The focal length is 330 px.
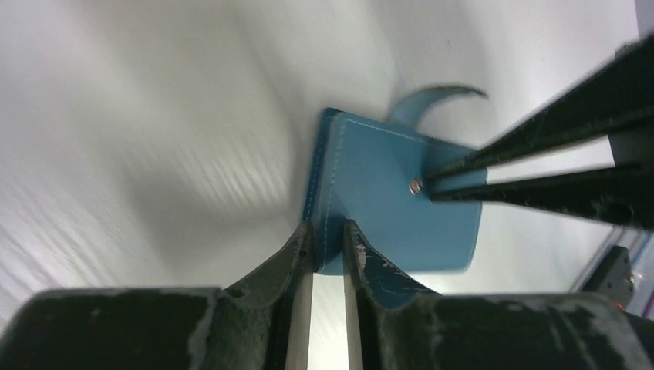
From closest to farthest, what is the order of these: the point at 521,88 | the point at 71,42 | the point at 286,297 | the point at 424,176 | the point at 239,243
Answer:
the point at 286,297 → the point at 71,42 → the point at 239,243 → the point at 424,176 → the point at 521,88

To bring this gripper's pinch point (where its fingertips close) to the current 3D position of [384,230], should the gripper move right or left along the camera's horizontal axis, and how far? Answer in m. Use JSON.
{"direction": "right", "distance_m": 0.027}

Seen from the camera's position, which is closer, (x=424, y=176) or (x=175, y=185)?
(x=175, y=185)

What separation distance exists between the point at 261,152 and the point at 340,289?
0.269 ft

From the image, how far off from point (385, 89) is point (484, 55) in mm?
89

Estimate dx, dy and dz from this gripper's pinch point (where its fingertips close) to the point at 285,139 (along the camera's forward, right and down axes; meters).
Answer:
(0.003, -0.019, -0.040)

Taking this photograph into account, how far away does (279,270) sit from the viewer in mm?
90

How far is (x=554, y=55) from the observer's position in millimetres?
262

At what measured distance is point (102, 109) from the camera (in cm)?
11.6

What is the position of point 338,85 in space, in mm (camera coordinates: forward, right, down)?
(164, 3, -49)

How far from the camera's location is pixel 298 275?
88 millimetres

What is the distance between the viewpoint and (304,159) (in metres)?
0.158

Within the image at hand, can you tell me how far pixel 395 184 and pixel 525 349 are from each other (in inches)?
5.25

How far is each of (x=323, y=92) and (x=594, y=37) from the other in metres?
0.283

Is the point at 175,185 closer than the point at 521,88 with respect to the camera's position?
Yes

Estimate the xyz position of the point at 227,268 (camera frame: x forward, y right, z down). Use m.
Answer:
(0.143, -0.045, 0.036)

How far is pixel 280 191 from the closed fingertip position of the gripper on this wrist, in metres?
0.027

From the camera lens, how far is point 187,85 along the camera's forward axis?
129 mm

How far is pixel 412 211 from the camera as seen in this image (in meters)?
0.169

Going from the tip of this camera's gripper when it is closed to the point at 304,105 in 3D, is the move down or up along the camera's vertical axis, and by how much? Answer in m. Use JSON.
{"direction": "up", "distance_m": 0.056}

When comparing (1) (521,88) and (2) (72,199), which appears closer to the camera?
(2) (72,199)

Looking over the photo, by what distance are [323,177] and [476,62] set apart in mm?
141

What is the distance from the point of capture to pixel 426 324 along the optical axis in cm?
3.1

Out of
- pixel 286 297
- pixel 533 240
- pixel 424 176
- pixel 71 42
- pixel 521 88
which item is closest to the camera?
pixel 286 297

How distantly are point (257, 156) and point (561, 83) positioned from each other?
0.857 feet

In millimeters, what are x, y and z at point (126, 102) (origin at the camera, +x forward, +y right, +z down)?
(119, -74, -30)

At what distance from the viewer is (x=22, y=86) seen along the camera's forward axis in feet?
0.344
